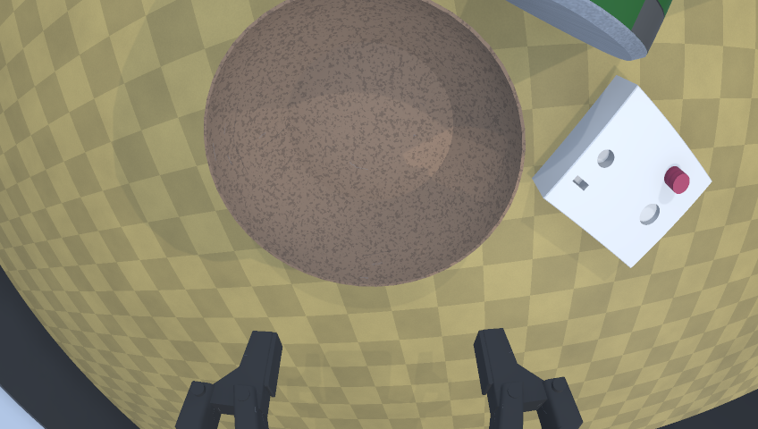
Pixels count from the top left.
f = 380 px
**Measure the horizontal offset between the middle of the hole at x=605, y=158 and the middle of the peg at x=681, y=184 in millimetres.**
47

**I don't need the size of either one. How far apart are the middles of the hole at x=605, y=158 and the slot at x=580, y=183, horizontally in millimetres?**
18

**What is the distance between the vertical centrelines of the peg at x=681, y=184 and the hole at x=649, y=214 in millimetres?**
25

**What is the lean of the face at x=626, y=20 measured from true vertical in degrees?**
76

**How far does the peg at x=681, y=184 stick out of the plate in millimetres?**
9

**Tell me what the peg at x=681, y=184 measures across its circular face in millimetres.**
12

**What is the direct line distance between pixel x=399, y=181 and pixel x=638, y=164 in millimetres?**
126

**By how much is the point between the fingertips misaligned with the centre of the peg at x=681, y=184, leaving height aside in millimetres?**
154

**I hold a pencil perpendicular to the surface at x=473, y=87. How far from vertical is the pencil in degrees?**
52

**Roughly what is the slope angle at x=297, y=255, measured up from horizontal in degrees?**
78

